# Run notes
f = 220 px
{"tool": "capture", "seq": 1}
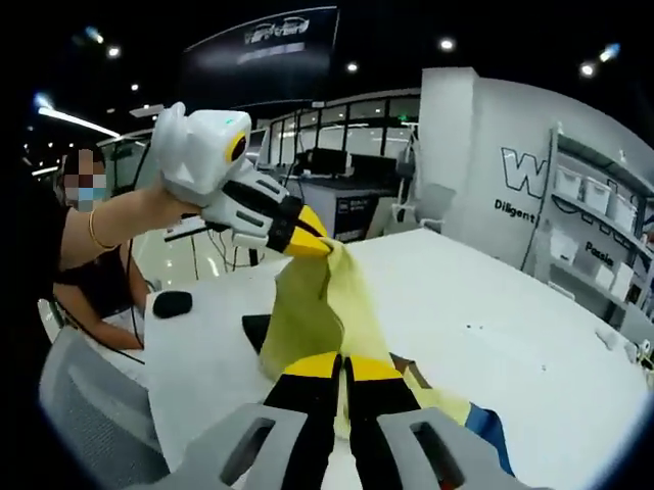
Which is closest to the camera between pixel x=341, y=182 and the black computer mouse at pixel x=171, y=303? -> The black computer mouse at pixel x=171, y=303.
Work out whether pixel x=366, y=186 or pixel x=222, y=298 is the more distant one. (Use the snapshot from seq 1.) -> Pixel x=366, y=186.
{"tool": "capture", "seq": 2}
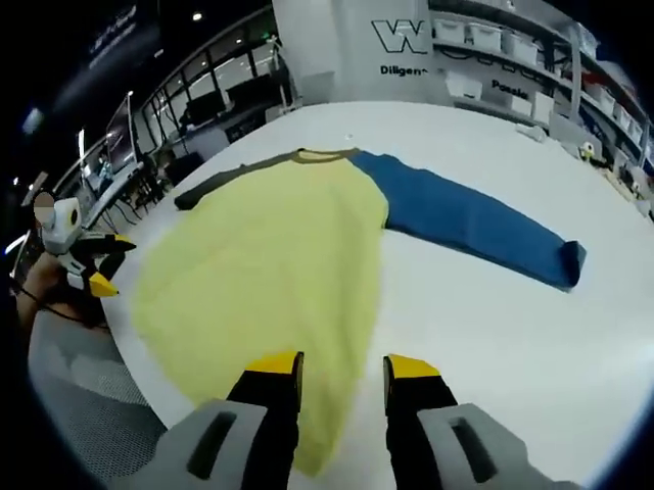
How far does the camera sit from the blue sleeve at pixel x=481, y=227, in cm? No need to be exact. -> 20cm.
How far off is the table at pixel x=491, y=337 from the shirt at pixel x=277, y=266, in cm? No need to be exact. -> 21cm.
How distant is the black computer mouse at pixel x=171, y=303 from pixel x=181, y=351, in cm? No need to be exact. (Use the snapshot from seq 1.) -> 12cm.
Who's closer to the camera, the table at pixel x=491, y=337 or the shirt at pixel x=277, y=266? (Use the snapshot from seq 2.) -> The table.
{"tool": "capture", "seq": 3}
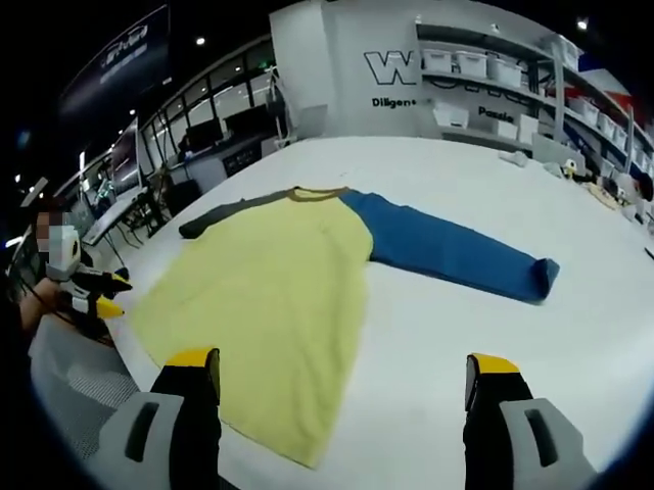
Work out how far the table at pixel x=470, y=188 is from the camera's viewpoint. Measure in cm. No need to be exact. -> 41cm.
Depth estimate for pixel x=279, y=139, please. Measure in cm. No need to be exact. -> 220cm.
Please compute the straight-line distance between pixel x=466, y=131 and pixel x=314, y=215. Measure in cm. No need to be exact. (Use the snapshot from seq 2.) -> 52cm.
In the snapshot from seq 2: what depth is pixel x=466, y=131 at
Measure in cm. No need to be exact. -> 45cm.
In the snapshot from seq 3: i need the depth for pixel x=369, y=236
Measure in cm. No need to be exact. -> 29cm.
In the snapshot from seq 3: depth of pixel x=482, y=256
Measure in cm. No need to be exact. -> 24cm.
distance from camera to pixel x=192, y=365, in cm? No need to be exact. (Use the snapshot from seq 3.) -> 7cm.
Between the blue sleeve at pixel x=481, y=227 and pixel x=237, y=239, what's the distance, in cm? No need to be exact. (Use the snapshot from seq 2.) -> 29cm.
